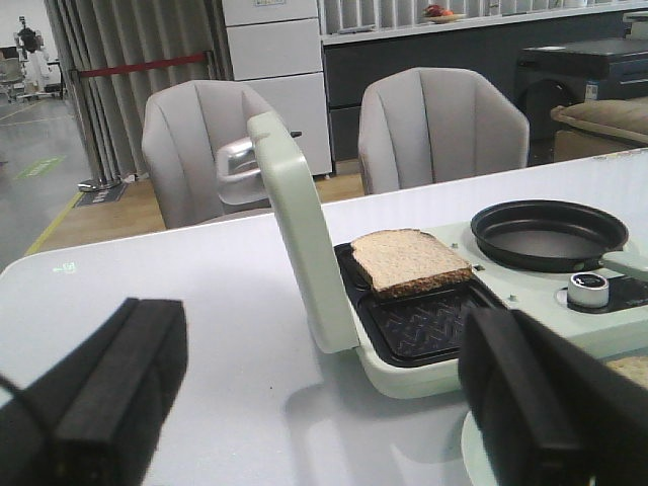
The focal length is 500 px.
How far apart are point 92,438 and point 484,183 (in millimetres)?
949

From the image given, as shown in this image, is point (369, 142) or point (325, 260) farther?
point (369, 142)

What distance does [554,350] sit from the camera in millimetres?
85

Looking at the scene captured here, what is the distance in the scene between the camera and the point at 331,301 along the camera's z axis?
36.2 cm

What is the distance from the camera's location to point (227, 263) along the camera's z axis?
2.445ft

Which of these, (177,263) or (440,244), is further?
(177,263)

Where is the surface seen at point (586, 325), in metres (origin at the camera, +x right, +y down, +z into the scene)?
(0.225, 0.090, 0.430)

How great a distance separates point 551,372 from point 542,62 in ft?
7.998

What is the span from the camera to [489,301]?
476 mm

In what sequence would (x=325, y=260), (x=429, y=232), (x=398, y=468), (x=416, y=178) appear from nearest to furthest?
1. (x=325, y=260)
2. (x=398, y=468)
3. (x=429, y=232)
4. (x=416, y=178)

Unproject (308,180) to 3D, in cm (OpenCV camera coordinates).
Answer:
(-1.1, -2.7, 33.7)

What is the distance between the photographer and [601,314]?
1.451 feet

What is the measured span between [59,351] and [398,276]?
400mm

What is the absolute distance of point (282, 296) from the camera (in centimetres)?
64.1

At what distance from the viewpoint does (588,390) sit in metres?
0.075

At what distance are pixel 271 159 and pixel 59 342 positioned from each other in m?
0.412

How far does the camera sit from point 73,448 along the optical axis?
0.226 feet

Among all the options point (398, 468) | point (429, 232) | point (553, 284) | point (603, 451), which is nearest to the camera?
point (603, 451)

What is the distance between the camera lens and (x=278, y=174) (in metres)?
0.342

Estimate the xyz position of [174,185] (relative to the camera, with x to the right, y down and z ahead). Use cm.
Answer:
(-48.2, -11.1, 159.6)

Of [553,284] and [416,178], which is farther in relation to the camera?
[416,178]

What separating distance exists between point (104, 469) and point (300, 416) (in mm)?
401

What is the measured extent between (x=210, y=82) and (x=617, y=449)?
178.0 cm
